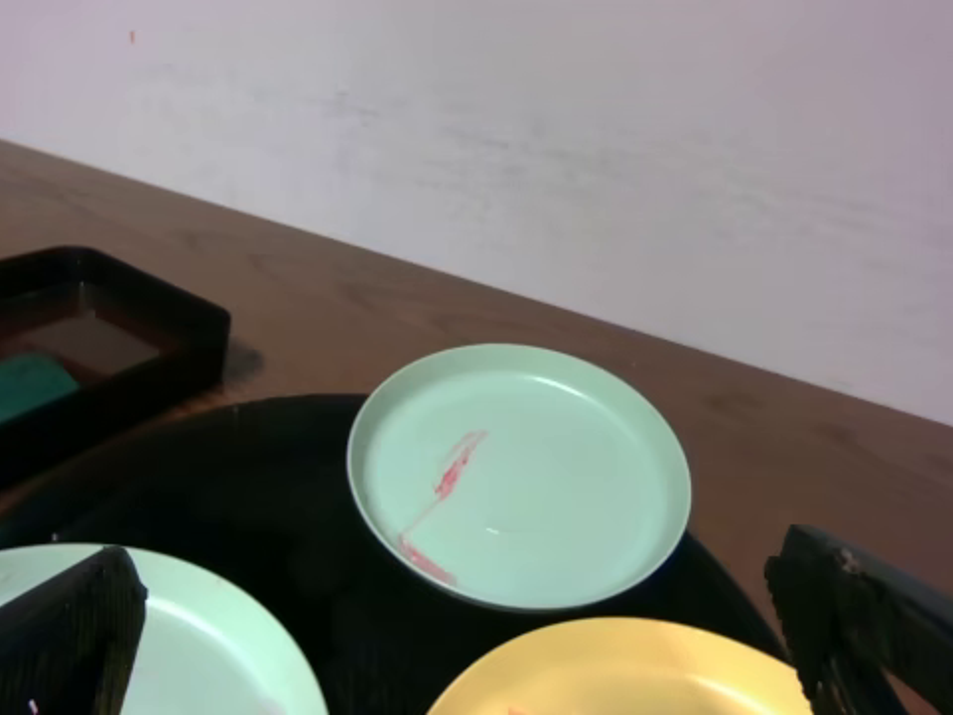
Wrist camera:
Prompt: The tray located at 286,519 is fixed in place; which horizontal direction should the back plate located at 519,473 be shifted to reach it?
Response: left

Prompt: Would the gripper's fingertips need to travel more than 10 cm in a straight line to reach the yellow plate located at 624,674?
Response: yes

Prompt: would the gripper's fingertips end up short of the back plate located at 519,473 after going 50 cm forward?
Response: no

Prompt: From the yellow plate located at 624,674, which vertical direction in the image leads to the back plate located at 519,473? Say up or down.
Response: up

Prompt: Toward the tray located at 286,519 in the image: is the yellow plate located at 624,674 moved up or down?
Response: up

